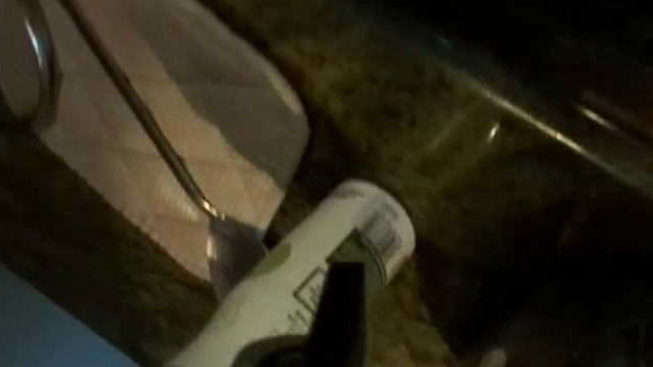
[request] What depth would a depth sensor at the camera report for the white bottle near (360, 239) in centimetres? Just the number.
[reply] 35.3
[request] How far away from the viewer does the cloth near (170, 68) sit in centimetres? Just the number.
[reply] 40.3
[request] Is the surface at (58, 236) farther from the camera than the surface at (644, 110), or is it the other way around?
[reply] surface at (58, 236)
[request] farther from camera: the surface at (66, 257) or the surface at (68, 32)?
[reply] surface at (66, 257)
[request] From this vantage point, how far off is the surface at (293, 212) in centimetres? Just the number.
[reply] 42.9
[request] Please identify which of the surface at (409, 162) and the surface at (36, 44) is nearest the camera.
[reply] surface at (409, 162)
